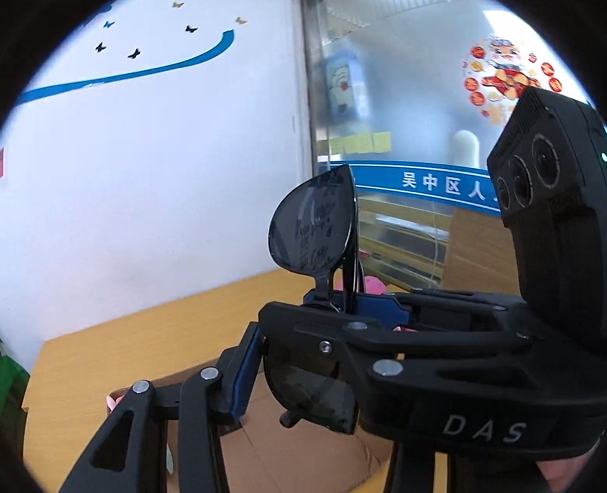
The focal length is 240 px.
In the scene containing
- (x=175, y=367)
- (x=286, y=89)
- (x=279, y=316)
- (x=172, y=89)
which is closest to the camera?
(x=279, y=316)

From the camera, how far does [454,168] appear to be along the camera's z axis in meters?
0.543

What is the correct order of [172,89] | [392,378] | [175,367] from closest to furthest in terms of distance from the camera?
[392,378]
[175,367]
[172,89]

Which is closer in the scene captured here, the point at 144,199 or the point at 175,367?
the point at 175,367

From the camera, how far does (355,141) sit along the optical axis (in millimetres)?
832

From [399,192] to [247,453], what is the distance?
818mm

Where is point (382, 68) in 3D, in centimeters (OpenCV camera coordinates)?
(26.5, -62.3, 61.5)

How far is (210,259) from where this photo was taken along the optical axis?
84.1 cm

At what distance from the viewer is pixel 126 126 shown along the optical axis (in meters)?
0.540

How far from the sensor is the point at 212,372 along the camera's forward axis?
0.073 metres

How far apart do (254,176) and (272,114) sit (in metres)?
0.263

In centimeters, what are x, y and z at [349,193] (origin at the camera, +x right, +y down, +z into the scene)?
(2.1, -2.5, 10.8)

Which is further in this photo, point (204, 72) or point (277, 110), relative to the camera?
point (277, 110)

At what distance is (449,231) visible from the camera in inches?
24.05

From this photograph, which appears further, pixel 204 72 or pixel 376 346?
pixel 204 72

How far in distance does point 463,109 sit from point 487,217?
0.307 meters

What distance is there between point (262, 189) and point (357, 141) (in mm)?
406

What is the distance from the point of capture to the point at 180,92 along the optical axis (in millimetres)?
608

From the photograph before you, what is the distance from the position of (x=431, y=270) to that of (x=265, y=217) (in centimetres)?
64.3

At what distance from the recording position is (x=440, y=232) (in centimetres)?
64.0

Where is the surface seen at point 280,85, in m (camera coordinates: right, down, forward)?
(-0.095, -0.653, 0.799)

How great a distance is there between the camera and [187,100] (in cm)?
63.2

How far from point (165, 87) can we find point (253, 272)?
810 mm
